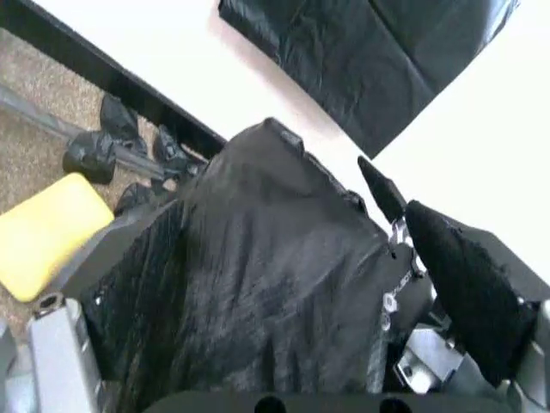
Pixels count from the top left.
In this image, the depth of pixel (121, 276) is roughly 8.2 cm.
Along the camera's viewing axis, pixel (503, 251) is 8.6 cm out.
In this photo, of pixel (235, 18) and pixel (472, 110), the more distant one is pixel (472, 110).
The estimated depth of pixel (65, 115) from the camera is 38.8 cm.
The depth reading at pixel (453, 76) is 40.5 cm.
